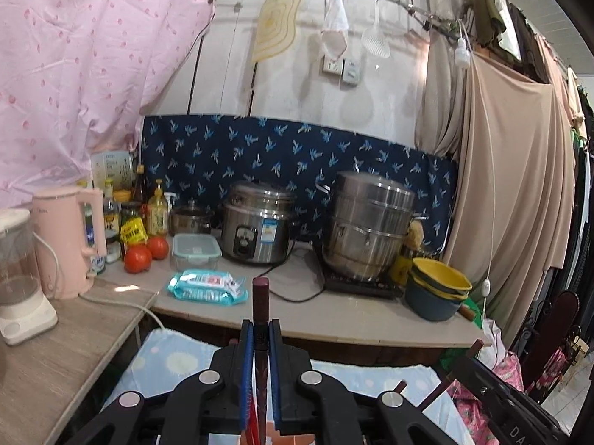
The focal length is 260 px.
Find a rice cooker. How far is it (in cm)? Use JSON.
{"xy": [258, 230], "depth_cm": 82.0}
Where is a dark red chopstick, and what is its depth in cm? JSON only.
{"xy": [260, 314], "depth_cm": 11.8}
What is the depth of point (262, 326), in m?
0.118
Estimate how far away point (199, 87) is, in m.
1.002
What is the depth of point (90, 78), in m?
0.576
